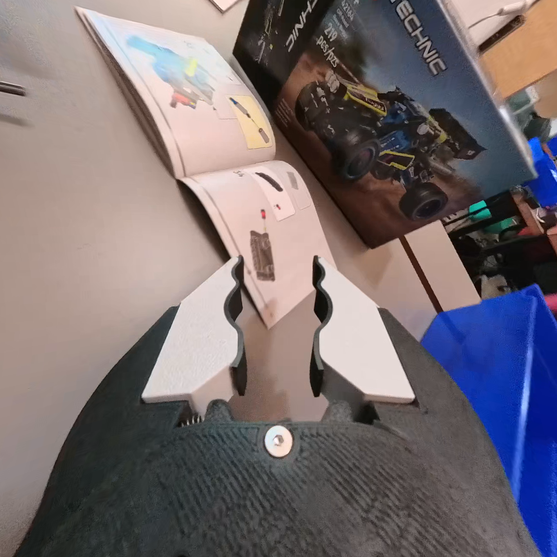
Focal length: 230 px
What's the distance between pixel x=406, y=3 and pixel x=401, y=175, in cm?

10.9 centimetres

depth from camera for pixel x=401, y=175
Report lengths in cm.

21.4 centimetres

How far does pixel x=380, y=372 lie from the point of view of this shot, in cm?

6.8 centimetres

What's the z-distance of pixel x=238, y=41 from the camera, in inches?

9.1 inches

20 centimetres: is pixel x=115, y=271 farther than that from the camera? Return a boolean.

false

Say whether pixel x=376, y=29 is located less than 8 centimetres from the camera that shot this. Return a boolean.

false

